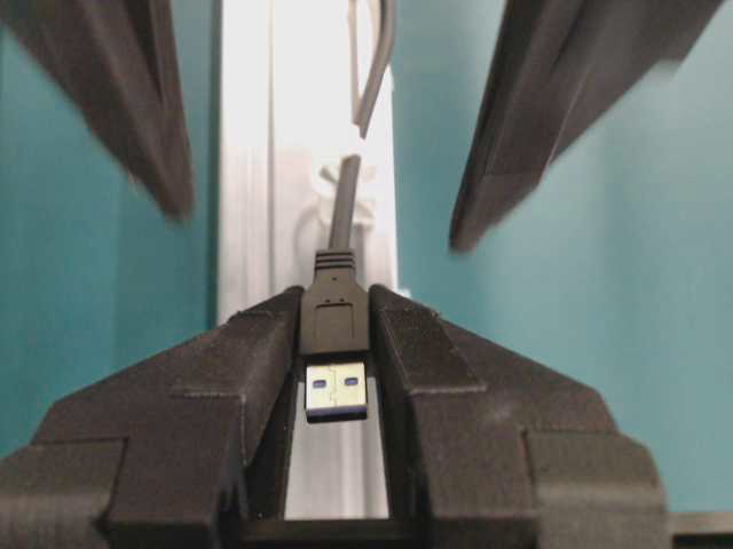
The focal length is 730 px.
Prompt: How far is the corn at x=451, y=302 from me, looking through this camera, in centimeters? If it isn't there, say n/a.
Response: n/a

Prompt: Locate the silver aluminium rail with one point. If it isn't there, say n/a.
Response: x=246, y=172

